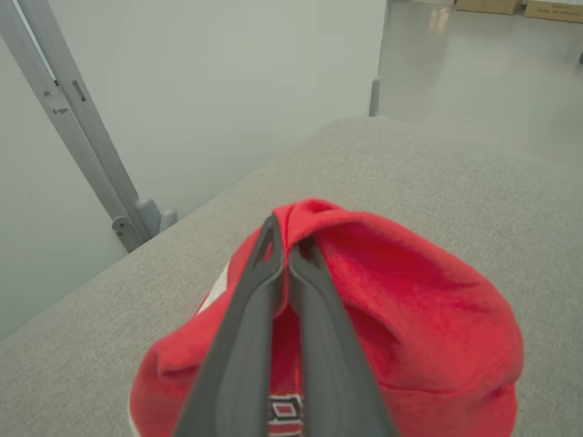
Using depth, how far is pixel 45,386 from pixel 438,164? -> Close to 50.2 cm.
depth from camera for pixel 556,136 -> Somewhere near 129.9 cm.
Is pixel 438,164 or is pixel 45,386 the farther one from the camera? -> It's pixel 438,164.
